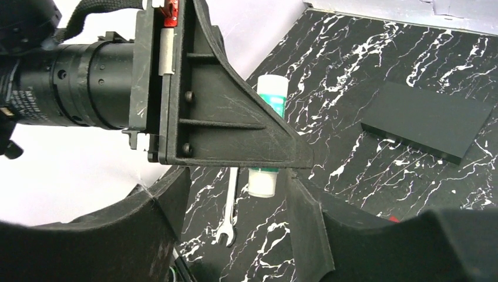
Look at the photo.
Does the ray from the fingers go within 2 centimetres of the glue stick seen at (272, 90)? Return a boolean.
false

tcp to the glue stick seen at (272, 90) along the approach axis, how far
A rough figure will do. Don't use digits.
four centimetres

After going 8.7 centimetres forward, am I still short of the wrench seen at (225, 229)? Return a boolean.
true

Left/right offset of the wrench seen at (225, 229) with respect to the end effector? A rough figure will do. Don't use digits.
left: four centimetres

